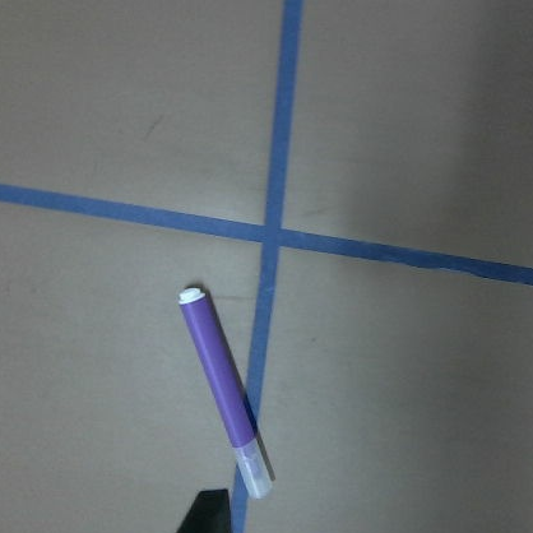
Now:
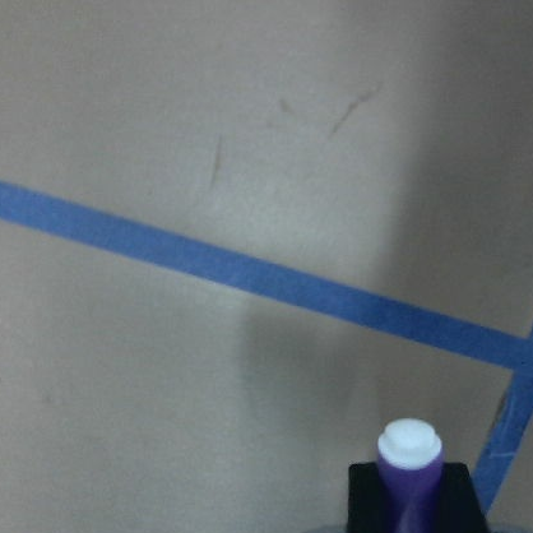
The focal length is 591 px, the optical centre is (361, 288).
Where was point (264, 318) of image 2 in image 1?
[133, 232]
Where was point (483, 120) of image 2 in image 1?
[216, 122]
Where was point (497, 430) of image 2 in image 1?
[262, 277]
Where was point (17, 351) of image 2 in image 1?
[15, 267]
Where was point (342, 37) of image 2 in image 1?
[144, 94]
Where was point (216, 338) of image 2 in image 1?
[111, 246]
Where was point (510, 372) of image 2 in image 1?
[260, 245]
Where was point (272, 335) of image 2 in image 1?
[138, 241]
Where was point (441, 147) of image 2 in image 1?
[200, 137]
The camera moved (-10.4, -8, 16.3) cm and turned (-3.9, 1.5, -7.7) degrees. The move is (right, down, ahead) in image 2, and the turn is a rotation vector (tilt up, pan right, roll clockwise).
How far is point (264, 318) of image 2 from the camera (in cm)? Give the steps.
Same point in image 1: (133, 232)
Lens distortion: small
Corrected for the turn = (133, 232) rotated by (3.9, -1.5, 7.7) degrees = (125, 159)
Parallax in y = 159 - 318 = -159 px
Pixels from centre = 159 - 288 = -129 px
Depth = (focal length · move down - pixels from centre · move ahead) / parallax = (591 · (-8) - (-129) · 16.3) / (-159) = (-4728 - (-2102.7)) / (-159) = -2625.3 / (-159) = 16.5 cm
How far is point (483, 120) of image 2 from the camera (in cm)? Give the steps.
Same point in image 1: (216, 122)
Lens distortion: small
Corrected for the turn = (216, 122) rotated by (3.9, -1.5, 7.7) degrees = (223, 57)
Parallax in x = 223 - 483 = -260 px
Pixels from centre = 223 - 361 = -138 px
Depth = (focal length · move right - pixels from centre · move ahead) / parallax = (591 · (-10.4) - (-138) · 16.3) / (-260) = (-6146.4 - (-2249.4)) / (-260) = -3897 / (-260) = 15.0 cm
